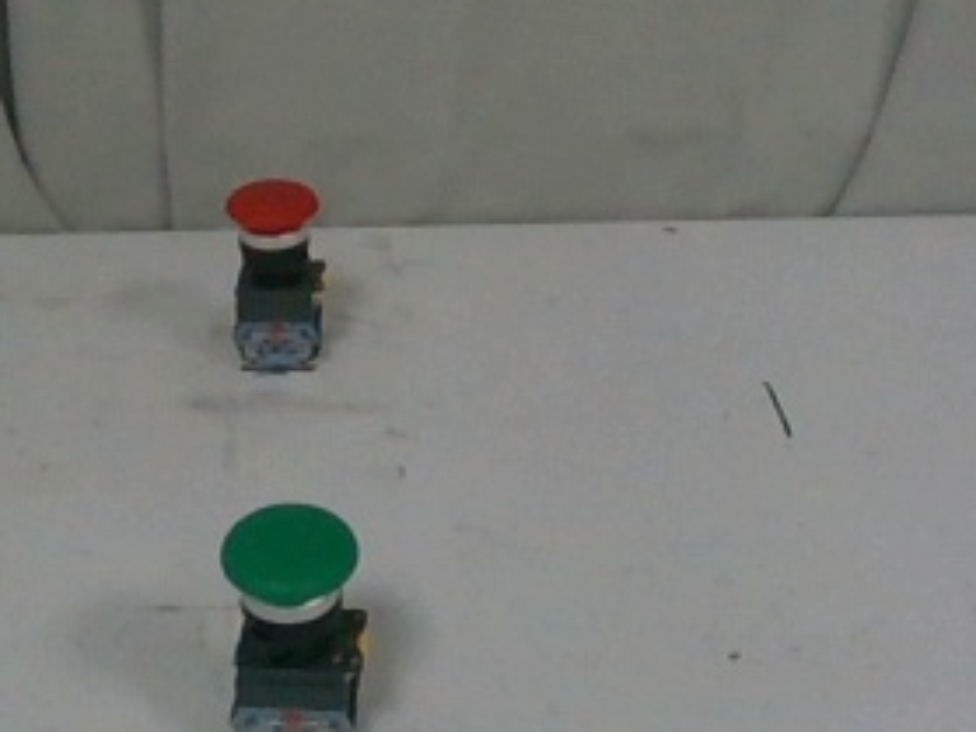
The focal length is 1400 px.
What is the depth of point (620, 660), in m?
0.447
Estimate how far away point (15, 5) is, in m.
0.617
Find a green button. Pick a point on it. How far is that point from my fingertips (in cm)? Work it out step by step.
Where the fingertips would meet: pixel (433, 614), depth ≈ 10.0 cm
Green button: pixel (288, 555), depth ≈ 37.8 cm
Ahead = object depth − fingertip depth = 37.8 − 10.0 = 27.8 cm
Right of the fingertips ≈ -1.8 cm
Down from the fingertips ≈ 4.6 cm
Total distance = √(ahead² + right² + down²) = √(27.8² + (-1.8)² + 4.6²) = 28.2 cm
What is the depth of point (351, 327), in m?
0.621
